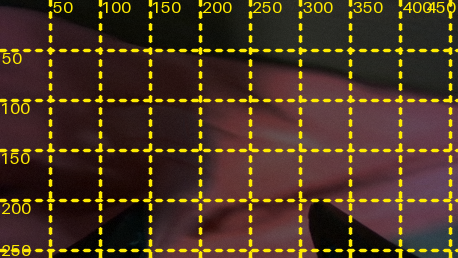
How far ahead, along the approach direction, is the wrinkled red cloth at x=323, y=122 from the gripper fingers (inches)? About 4.1 inches
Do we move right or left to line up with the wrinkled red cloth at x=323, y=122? Right
